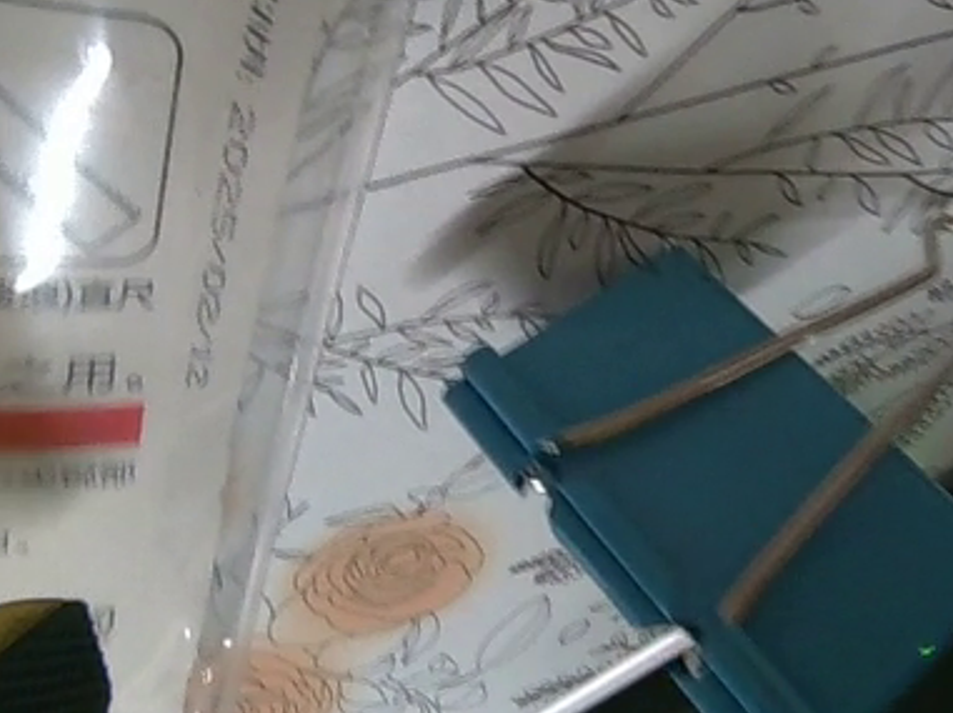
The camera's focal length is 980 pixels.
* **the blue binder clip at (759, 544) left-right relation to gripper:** Right
